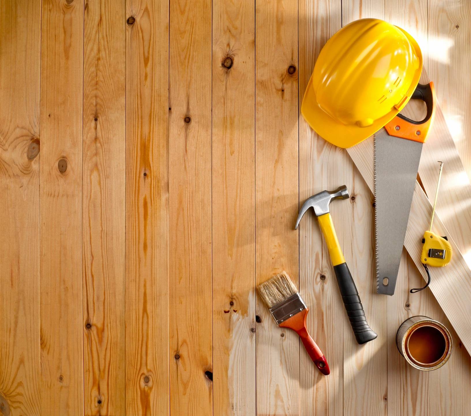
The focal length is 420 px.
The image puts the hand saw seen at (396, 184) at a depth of 35 inches.
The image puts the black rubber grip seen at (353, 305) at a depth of 35 inches.
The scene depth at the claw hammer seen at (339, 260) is 35 inches.
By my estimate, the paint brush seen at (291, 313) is 35 inches from the camera.
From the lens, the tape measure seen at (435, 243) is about 34 inches away.
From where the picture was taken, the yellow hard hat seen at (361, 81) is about 32 inches away.
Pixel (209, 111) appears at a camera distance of 37 inches.
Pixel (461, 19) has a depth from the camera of 36 inches.
